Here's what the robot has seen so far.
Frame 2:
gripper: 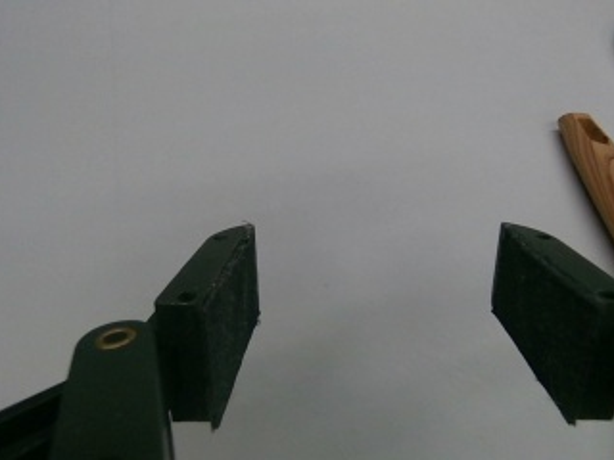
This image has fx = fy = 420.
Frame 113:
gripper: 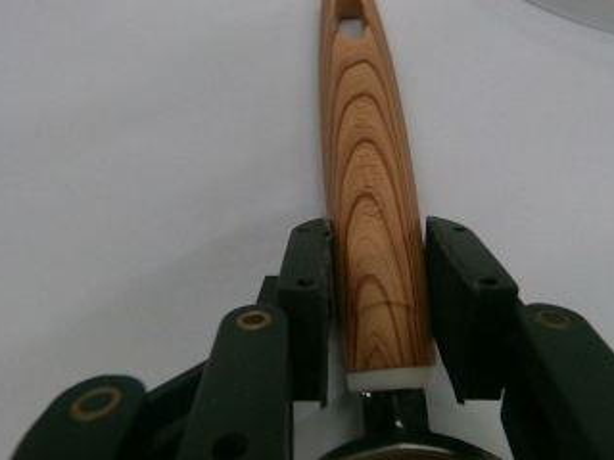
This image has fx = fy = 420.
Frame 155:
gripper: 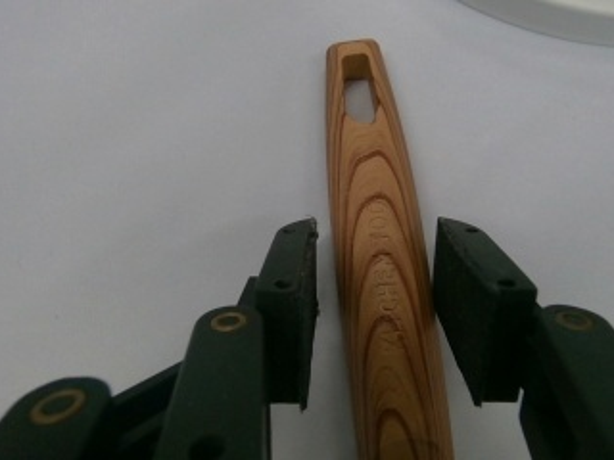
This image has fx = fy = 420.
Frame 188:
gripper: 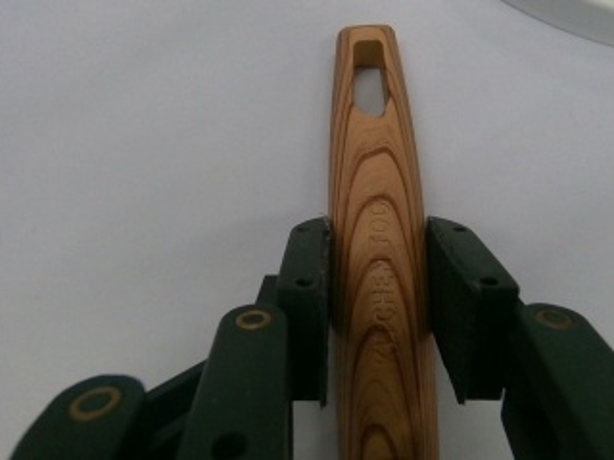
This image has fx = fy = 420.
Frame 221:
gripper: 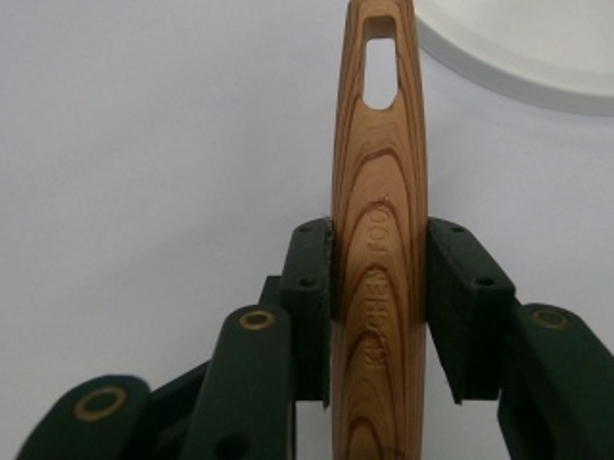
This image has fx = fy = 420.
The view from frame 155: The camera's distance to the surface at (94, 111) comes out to 14 cm.
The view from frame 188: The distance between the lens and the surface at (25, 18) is 13 cm.
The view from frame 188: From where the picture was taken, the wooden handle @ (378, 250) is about 9 cm away.
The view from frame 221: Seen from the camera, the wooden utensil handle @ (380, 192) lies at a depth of 9 cm.
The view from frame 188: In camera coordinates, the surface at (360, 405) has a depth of 8 cm.
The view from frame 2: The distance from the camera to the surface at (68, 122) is 20 cm.
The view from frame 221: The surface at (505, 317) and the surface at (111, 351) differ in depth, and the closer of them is the surface at (505, 317).
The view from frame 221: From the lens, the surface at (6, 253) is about 16 cm away.
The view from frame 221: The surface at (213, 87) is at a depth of 18 cm.
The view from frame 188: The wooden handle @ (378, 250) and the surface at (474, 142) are 5 cm apart.
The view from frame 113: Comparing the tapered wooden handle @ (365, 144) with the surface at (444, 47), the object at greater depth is the surface at (444, 47).
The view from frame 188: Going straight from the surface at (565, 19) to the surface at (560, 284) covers 8 cm.
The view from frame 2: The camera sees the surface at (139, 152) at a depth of 19 cm.
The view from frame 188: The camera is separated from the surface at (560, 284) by 11 cm.
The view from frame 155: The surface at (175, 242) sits 13 cm from the camera.
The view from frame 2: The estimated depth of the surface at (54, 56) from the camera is 24 cm.
